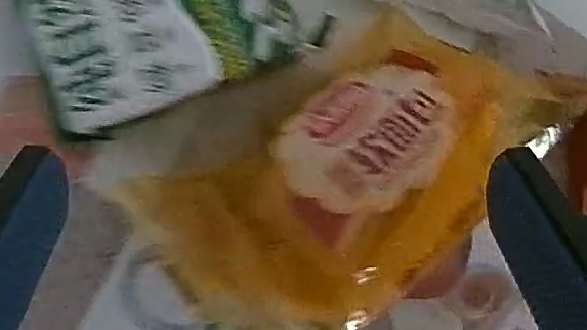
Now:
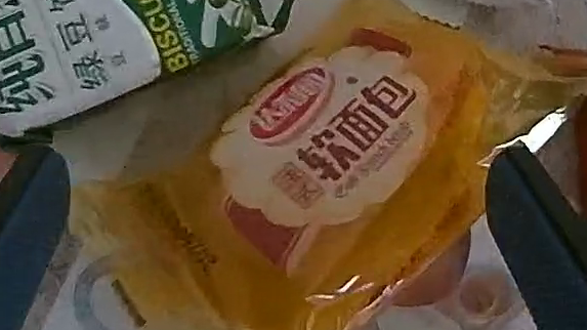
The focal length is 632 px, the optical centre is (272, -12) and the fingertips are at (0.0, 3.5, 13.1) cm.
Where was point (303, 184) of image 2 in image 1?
[352, 178]
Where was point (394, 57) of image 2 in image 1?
[423, 75]
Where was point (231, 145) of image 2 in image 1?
[290, 143]
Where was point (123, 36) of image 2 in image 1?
[187, 47]
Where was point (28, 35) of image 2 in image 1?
[99, 42]
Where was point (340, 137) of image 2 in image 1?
[381, 140]
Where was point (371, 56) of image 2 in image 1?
[403, 73]
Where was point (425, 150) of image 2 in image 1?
[449, 153]
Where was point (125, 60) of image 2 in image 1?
[188, 69]
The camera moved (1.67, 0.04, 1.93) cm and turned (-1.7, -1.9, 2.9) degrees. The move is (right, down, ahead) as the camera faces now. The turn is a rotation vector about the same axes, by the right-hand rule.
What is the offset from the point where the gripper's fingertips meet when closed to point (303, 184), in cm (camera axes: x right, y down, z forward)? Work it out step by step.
Same point in image 1: (352, 178)
Lens distortion: small
Without the rotation = (352, 178) rotated by (1.7, 1.9, -2.9) degrees = (382, 154)
Parallax in x = 382 - 303 = 79 px
Pixels from centre = 382 - 272 = 110 px
Depth = (focal length * move right - pixels from centre * move ahead) / parallax = (632 * 1.67 - 110 * 1.93) / 79 = (1055.44 - 212.3) / 79 = 843.14 / 79 = 10.7 cm
Right of the camera = (x - centre x) * depth / focal length = (303 - 272) * 10.7 / 632 = 0.5 cm
Down from the camera = (y - centre y) * depth / focal length = (184 - (-12)) * 10.7 / 632 = 3.3 cm
Offset = (right, down, depth) - fingertips = (0.5, 3.3, 10.7) - (0.0, 3.5, 13.1) = (0.5, -0.2, -2.4) cm
Would the fingertips close on that exact spot? yes
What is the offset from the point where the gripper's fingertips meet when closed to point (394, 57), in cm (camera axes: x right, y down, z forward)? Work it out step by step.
Same point in image 1: (423, 75)
Lens distortion: small
Without the rotation = (423, 75) rotated by (1.7, 1.9, -2.9) degrees = (449, 48)
Parallax in x = 449 - 394 = 55 px
Pixels from centre = 449 - 272 = 177 px
Depth = (focal length * move right - pixels from centre * move ahead) / parallax = (632 * 1.67 - 177 * 1.93) / 55 = (1055.44 - 341.61) / 55 = 713.83 / 55 = 13.0 cm
Right of the camera = (x - centre x) * depth / focal length = (394 - 272) * 13.0 / 632 = 2.5 cm
Down from the camera = (y - centre y) * depth / focal length = (57 - (-12)) * 13.0 / 632 = 1.4 cm
Offset = (right, down, depth) - fingertips = (2.5, 1.4, 13.0) - (0.0, 3.5, 13.1) = (2.5, -2.1, -0.1) cm
Would the fingertips close on that exact spot? no
